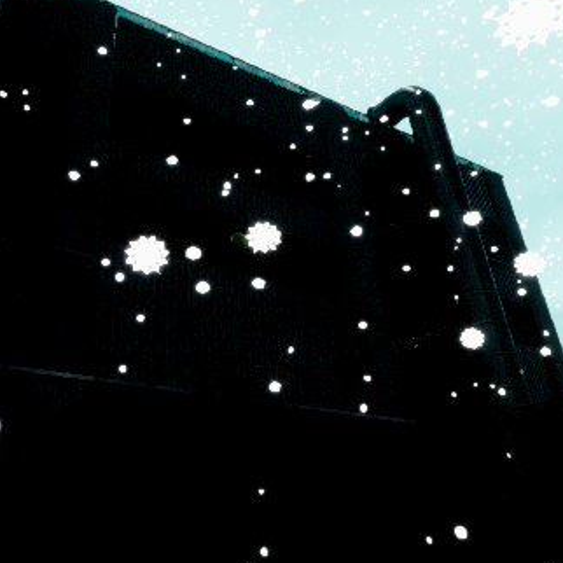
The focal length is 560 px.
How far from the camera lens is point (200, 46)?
15.4 metres

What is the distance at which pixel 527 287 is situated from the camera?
20538 mm

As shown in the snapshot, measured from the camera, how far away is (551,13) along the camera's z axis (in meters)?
1.07

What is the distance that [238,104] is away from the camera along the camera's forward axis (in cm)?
1561

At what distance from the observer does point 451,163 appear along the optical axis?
17.5 m

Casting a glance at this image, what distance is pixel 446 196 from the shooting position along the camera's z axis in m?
17.0

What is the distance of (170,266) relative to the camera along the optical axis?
12.0 m

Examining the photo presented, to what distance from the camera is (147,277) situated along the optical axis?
37.8 ft

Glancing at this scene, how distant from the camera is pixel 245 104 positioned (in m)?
15.8
